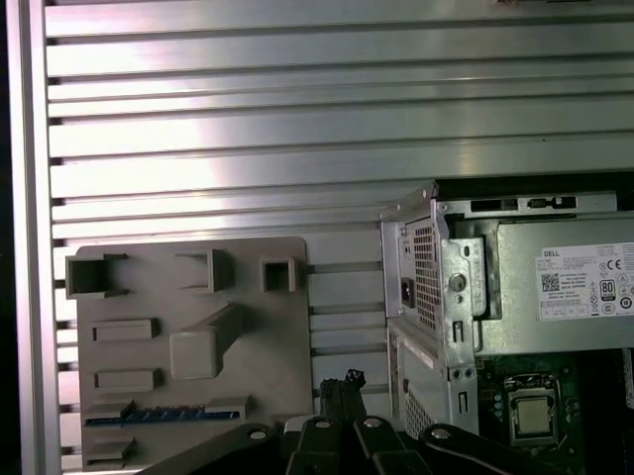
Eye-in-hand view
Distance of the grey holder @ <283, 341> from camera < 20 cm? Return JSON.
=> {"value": false}
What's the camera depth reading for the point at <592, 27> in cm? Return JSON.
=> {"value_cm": 39.3}
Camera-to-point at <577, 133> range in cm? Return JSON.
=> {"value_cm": 39.1}
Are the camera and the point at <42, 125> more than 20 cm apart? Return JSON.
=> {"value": true}
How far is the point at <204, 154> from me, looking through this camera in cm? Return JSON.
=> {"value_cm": 38.3}
